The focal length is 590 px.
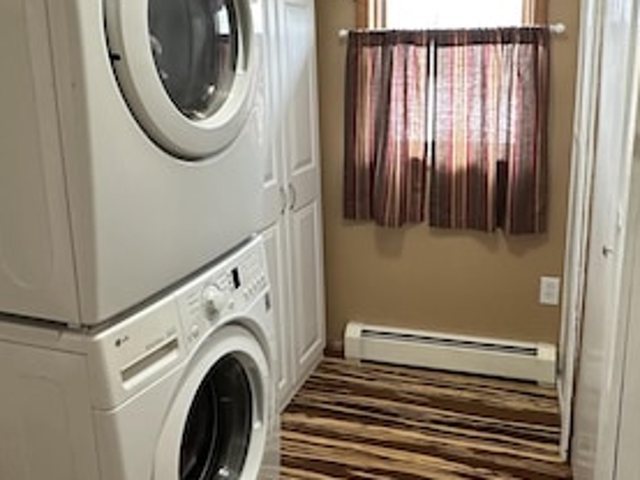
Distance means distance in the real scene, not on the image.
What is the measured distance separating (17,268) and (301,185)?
1471 mm

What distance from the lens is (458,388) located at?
103 inches

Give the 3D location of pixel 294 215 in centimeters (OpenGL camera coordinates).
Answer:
(-10, 11, -242)

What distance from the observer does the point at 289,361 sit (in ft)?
8.12

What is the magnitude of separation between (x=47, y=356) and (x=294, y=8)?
1.61 meters

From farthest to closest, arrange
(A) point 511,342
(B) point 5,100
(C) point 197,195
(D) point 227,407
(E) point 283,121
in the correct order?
(A) point 511,342 > (E) point 283,121 > (D) point 227,407 > (C) point 197,195 > (B) point 5,100

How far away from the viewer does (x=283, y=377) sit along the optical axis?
7.88 feet

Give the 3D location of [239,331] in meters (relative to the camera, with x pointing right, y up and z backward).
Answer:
(-0.19, -0.20, -1.44)

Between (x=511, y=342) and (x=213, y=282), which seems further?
(x=511, y=342)

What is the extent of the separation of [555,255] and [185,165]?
1834mm

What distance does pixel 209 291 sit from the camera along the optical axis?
4.27 ft

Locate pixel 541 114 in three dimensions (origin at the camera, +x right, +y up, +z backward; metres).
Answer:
(0.89, 0.52, -2.30)

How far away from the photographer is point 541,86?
2254mm

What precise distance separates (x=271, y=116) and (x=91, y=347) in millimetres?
1263

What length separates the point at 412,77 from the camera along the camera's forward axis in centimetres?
239

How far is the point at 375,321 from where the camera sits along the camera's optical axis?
284 cm

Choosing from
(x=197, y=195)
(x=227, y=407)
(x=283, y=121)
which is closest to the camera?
(x=197, y=195)

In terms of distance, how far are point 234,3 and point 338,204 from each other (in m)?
1.49

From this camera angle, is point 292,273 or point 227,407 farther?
point 292,273

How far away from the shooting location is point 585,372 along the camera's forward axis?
67.9 inches

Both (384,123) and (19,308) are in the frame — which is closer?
(19,308)

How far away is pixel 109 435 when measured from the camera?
110cm

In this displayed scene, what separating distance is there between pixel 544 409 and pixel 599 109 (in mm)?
1294
